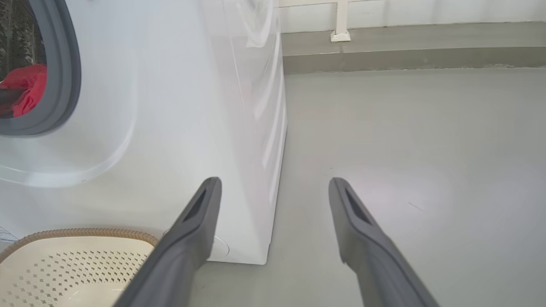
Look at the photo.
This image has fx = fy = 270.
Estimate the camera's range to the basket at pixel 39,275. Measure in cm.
~44.1 cm.
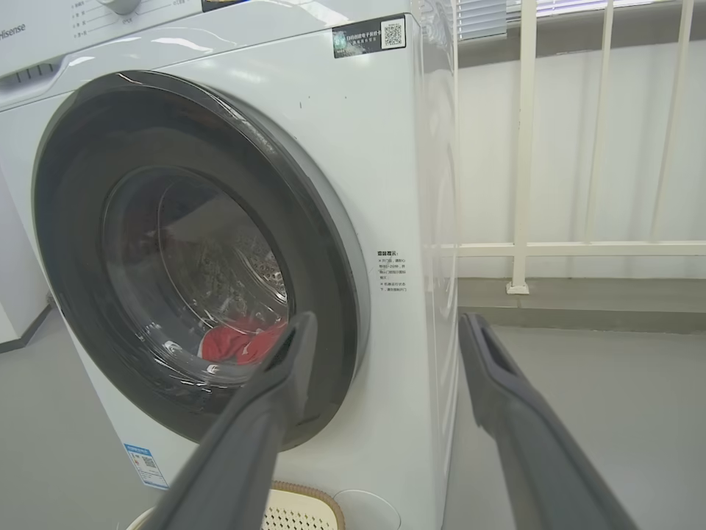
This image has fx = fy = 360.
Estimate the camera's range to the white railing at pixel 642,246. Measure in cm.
~113.9 cm.
